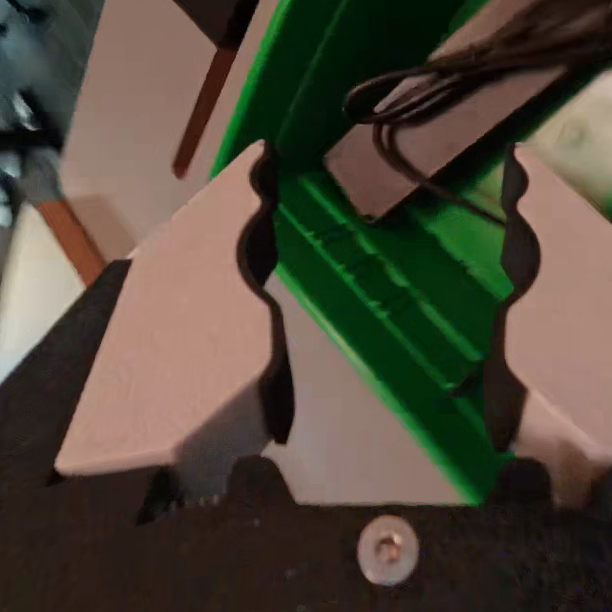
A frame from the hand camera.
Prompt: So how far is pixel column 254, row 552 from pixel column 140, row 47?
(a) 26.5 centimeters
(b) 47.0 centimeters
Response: (b)

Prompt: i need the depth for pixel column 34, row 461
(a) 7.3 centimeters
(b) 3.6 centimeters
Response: (a)

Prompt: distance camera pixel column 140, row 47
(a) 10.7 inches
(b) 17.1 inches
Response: (b)

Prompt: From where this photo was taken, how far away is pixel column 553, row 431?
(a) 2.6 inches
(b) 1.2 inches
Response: (a)

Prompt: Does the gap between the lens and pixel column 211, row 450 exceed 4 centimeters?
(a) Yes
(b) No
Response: (a)

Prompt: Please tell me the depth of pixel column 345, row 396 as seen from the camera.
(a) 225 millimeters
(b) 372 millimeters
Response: (b)

